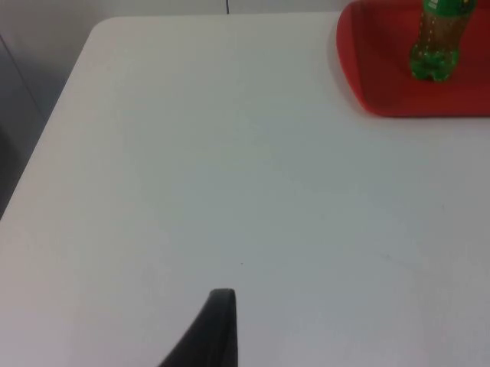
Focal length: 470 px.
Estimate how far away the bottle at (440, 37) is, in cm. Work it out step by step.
Physical size: about 5.0 cm
Endpoints: (418, 32), (459, 42)
Apparent size = sqrt((459 - 418)^2 + (42 - 32)^2) = 42 px
Distance = focal length * physical size / apparent size = 470 * 5.0 / 42 = 56.0 cm
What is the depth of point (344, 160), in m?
0.533
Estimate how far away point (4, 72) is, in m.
0.865
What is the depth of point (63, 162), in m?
0.556
